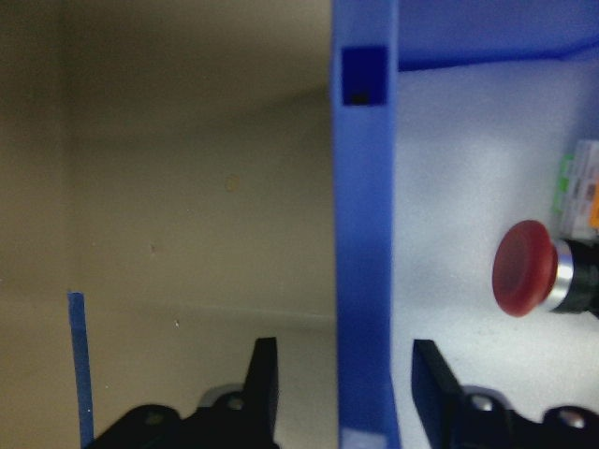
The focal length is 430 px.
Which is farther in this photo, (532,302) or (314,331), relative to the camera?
(314,331)

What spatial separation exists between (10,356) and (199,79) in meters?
0.205

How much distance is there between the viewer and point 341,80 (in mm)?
78

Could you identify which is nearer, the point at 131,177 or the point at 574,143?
the point at 574,143

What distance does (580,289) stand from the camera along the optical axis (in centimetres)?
15.5

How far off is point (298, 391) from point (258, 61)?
181 millimetres

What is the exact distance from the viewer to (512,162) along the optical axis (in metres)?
0.186

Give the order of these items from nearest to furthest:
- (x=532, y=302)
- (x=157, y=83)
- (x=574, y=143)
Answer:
(x=532, y=302) → (x=574, y=143) → (x=157, y=83)

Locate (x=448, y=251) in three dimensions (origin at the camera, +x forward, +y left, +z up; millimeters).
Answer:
(196, -66, -12)

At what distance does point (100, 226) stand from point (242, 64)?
118 millimetres

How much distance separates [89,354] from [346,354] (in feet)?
0.723

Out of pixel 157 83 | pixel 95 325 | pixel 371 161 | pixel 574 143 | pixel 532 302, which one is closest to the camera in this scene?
pixel 371 161

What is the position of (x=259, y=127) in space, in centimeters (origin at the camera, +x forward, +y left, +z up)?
(22.0, 2.2, 5.0)

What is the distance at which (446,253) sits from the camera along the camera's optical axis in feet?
0.643

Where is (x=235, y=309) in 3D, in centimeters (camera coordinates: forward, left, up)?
(24.1, 3.8, -4.7)

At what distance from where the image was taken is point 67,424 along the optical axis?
0.271 metres

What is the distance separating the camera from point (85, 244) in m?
0.243

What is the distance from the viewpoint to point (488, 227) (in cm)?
19.2

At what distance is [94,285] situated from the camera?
9.76 inches

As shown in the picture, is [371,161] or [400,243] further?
[400,243]

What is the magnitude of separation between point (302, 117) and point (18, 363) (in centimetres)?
22.8

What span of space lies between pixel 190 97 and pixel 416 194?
122mm

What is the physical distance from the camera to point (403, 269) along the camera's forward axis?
0.200 metres
